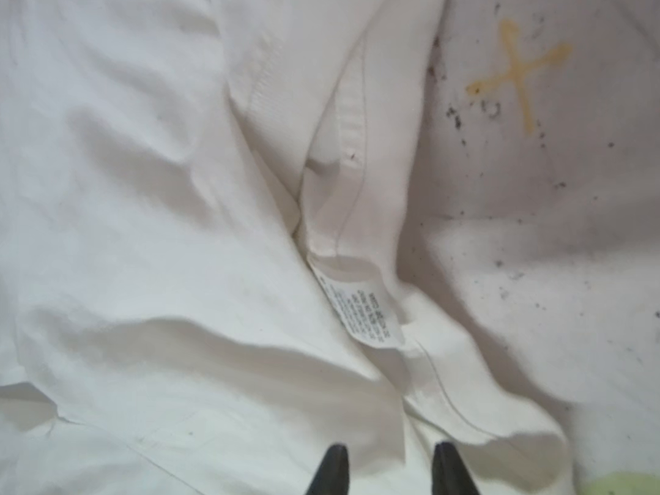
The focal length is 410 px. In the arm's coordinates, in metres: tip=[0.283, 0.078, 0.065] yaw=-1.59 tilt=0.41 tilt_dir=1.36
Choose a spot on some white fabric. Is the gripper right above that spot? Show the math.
White fabric: pixel (178, 142)
Where the gripper would land: (441, 342)
Error right in the image ≈ -0.079 m
Error up in the image ≈ 0.058 m
Image right, in the arm's axes = (cos(yaw), sin(yaw)) = (cos(-1.59), sin(-1.59)) = (-0.019, -1.000)
Image up, in the arm's axes = (-sin(yaw), cos(yaw)) = (1.000, -0.019)
Move = error right * image right + error up * image up = -0.079 * (-0.019, -1.000) + 0.058 * (1.000, -0.019) = (0.060, 0.078) m
New position = tip + move = (0.283, 0.078) + (0.060, 0.078) = (0.343, 0.156) m
Length of the move = sqrt(0.060^2 + 0.078^2) = 0.098 m
Lined up (within 0.02 m)? 0.098 >= 0.02, so no
